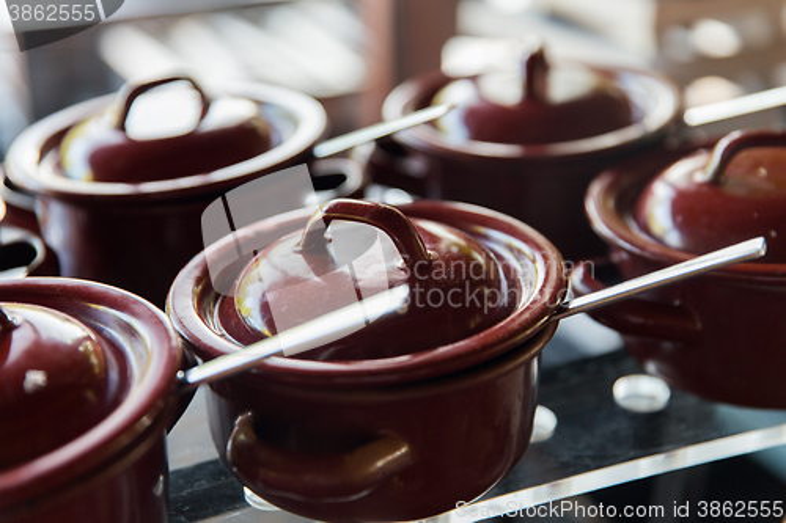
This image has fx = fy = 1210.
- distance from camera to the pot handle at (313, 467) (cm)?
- 37.4 cm
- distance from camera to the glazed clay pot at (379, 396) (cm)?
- 37.8 cm
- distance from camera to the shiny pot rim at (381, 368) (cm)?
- 37.5 cm
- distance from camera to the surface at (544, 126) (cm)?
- 56.9 cm
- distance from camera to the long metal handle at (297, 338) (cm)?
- 38.5 cm
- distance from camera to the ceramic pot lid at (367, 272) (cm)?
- 41.4 cm
